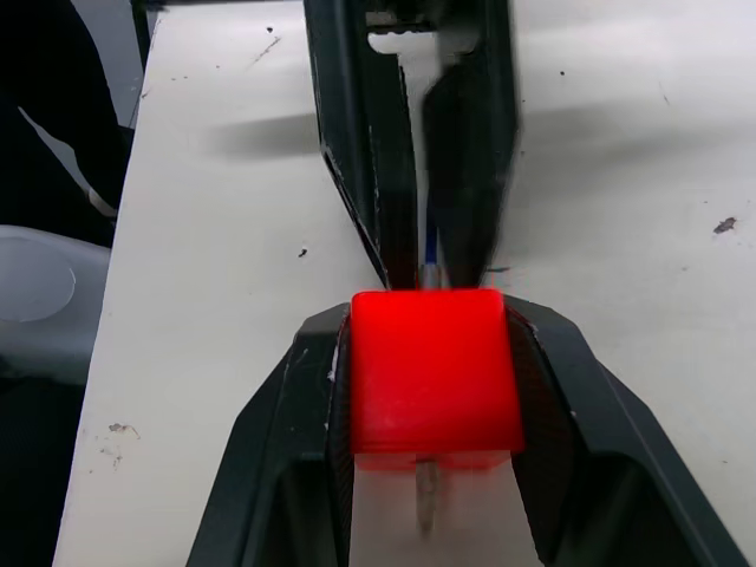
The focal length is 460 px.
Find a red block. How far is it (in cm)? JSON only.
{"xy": [434, 392], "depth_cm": 7.6}
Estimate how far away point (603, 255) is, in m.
0.12
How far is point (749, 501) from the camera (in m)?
0.09
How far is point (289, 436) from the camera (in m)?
0.06
